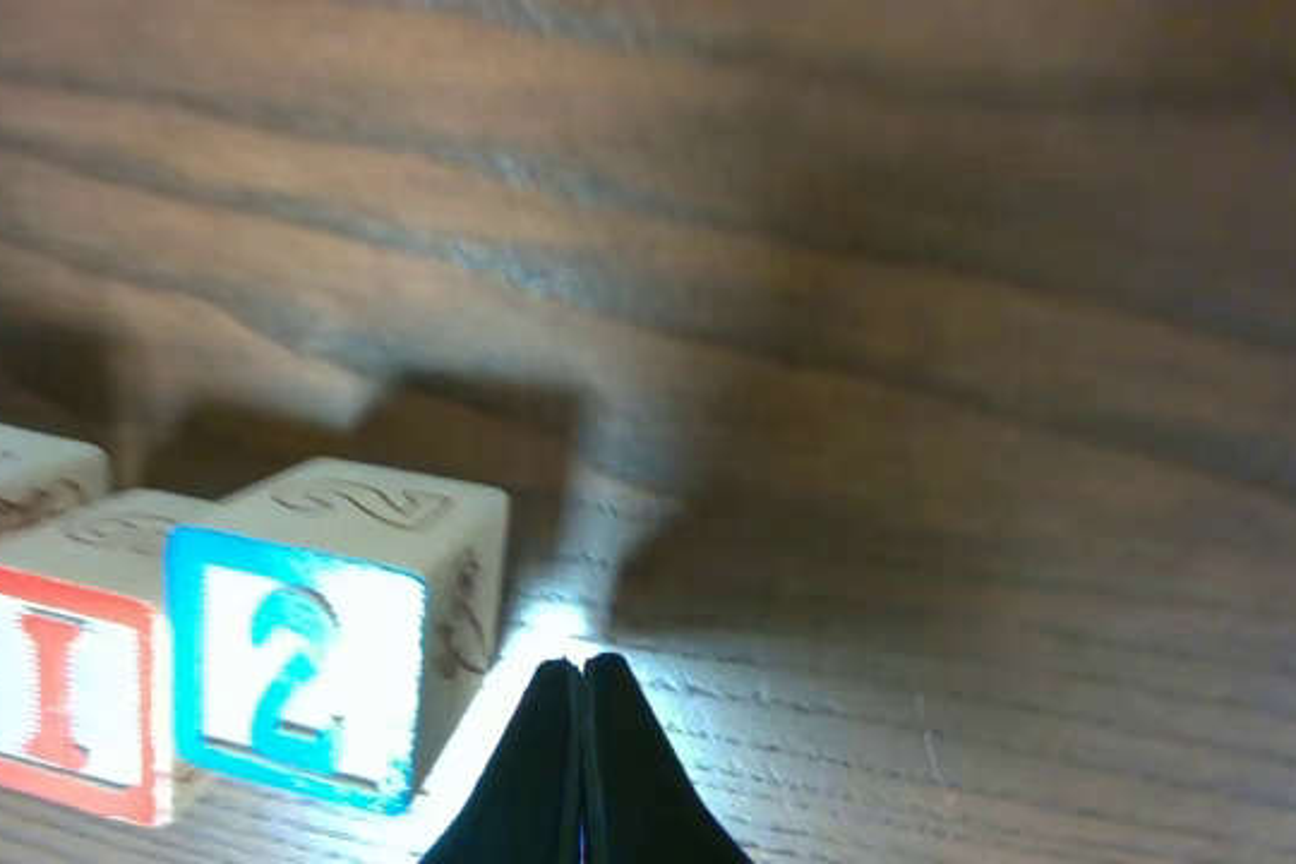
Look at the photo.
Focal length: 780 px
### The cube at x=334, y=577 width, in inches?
about 1.5 inches

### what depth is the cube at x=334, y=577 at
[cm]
about 7.9 centimeters

